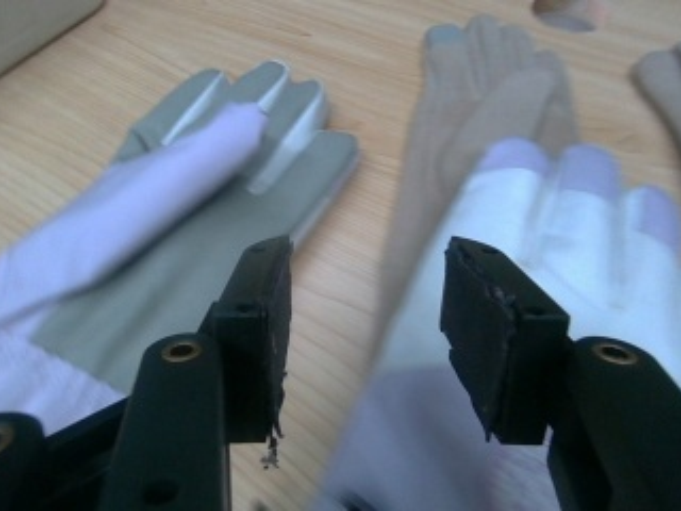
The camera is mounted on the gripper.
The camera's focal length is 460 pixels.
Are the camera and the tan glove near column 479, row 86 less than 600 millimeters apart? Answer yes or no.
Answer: Yes.
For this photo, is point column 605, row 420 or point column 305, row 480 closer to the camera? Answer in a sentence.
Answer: Of point column 605, row 420 and point column 305, row 480, the lower depth value goes to point column 605, row 420.
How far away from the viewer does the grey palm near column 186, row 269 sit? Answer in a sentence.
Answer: The grey palm near column 186, row 269 is at a depth of 184 millimeters.
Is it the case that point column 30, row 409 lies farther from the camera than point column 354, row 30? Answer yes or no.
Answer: No.
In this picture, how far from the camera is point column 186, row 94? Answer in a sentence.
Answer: Seen from the camera, point column 186, row 94 lies at a depth of 237 millimeters.
